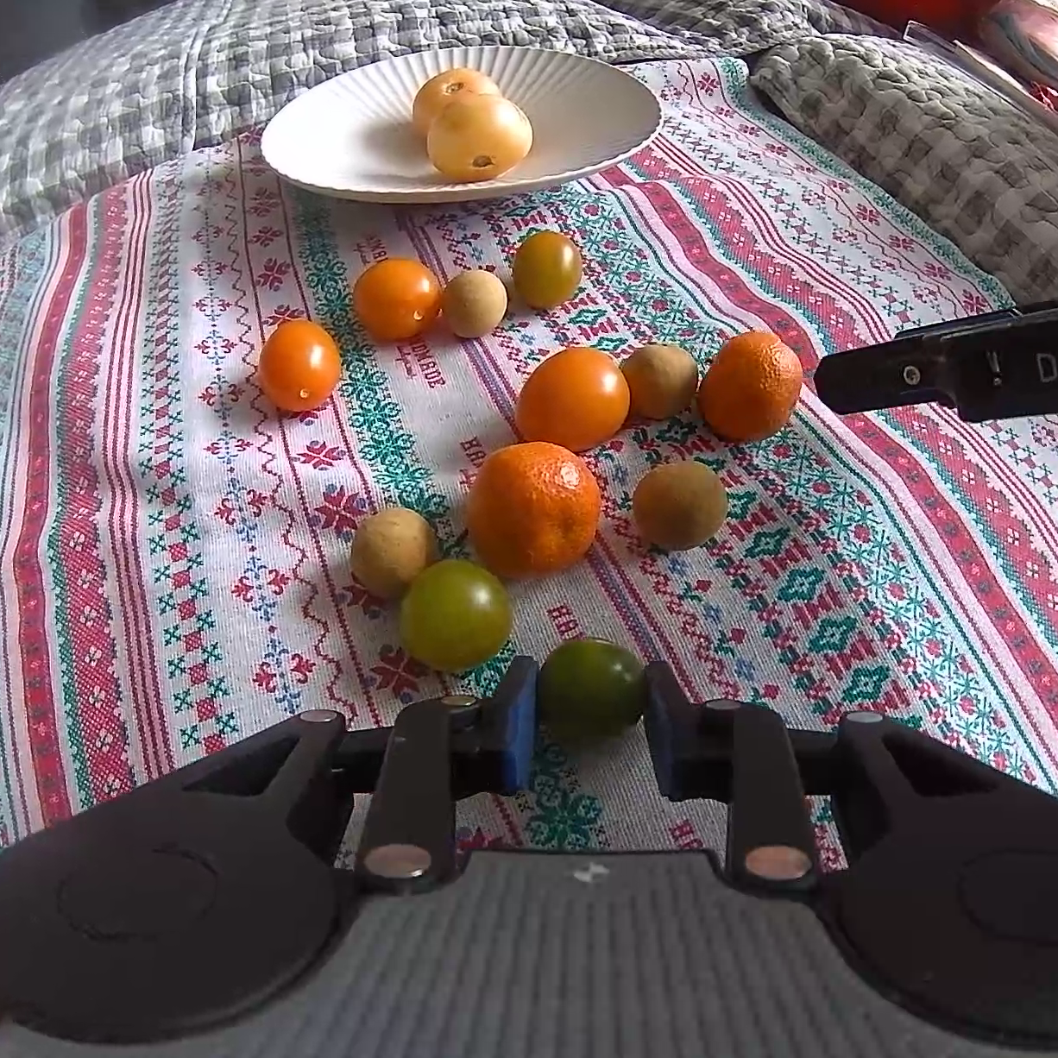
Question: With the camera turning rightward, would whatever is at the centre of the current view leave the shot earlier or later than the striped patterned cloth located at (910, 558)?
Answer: earlier

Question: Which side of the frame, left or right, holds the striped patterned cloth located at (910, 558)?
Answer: right

